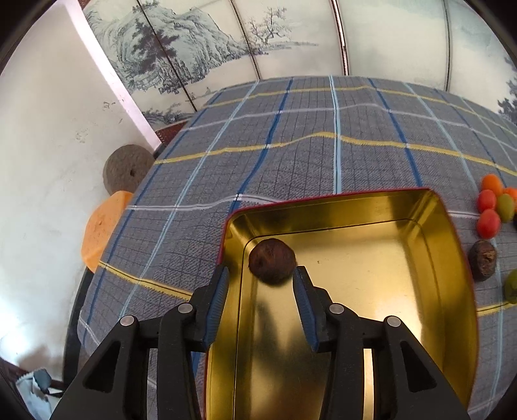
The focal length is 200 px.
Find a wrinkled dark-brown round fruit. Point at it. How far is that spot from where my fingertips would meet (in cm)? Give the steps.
Where the fingertips would meet: pixel (259, 269), depth ≈ 13.1 cm
Wrinkled dark-brown round fruit: pixel (272, 260), depth ≈ 15.1 cm
Ahead = object depth - fingertip depth = 15.1 - 13.1 = 2.0 cm
Right of the fingertips ≈ 1.0 cm
Down from the fingertips ≈ -0.2 cm
Distance = sqrt(ahead^2 + right^2 + down^2) = sqrt(2.0^2 + 1.0^2 + (-0.2)^2) = 2.2 cm
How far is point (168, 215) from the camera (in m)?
0.250
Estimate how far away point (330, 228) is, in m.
0.172
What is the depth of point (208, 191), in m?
0.251
